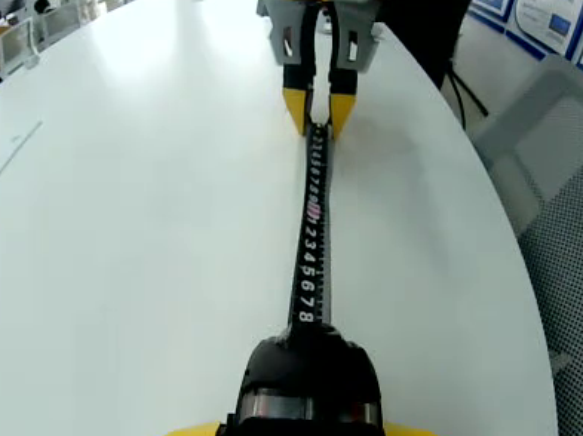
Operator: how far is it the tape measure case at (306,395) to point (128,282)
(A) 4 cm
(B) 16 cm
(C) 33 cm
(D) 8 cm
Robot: B
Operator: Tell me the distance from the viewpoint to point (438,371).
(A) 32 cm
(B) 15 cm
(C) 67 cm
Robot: B
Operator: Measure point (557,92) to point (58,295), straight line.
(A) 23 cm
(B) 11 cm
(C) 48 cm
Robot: C
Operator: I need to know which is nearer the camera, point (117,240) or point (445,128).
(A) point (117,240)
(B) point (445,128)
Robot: A
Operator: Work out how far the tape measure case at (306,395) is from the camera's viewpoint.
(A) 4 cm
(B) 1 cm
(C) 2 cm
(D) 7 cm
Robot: D
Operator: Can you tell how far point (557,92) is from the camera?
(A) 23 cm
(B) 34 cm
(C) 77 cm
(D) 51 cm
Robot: A
